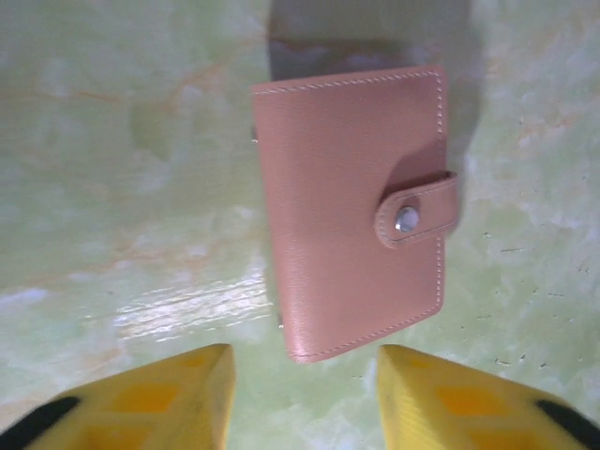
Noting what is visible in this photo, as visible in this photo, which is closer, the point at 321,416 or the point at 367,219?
the point at 367,219

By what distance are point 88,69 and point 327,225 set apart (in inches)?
3.66

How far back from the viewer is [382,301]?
0.148m

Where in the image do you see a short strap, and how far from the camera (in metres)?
[427, 206], 0.139 metres

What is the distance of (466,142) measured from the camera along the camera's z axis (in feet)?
0.542

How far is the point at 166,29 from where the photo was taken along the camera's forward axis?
0.394 ft

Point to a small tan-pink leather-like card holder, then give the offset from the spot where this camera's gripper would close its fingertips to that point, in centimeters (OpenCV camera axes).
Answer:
(352, 212), offset (1.7, -3.4, 3.6)

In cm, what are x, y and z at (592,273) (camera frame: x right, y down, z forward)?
(17.1, 2.9, 21.4)

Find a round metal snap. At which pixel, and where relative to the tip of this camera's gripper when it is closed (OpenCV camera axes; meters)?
(407, 218), offset (0.038, -0.032, 0.039)

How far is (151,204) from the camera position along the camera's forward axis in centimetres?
13.3

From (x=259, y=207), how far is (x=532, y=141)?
13.6 centimetres

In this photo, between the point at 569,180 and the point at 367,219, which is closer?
the point at 367,219

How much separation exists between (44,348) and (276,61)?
136 millimetres

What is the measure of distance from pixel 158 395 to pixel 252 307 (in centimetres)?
8.4

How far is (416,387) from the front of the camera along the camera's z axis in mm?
69

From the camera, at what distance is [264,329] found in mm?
160

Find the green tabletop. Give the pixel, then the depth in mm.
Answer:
(112, 141), 124 mm

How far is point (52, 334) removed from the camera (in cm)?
13.5

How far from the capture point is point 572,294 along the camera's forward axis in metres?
0.214

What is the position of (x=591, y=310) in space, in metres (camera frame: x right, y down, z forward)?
(0.178, 0.053, 0.223)
